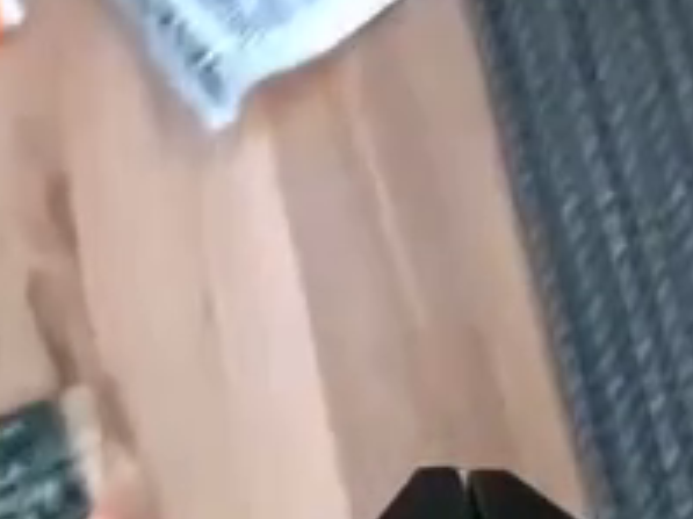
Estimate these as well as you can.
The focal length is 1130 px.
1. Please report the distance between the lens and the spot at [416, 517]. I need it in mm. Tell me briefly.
About 91 millimeters from the camera.
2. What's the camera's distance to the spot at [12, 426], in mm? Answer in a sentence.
The camera is 230 millimeters from the spot at [12, 426].
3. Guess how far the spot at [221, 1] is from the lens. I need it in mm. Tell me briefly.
237 millimeters, roughly.
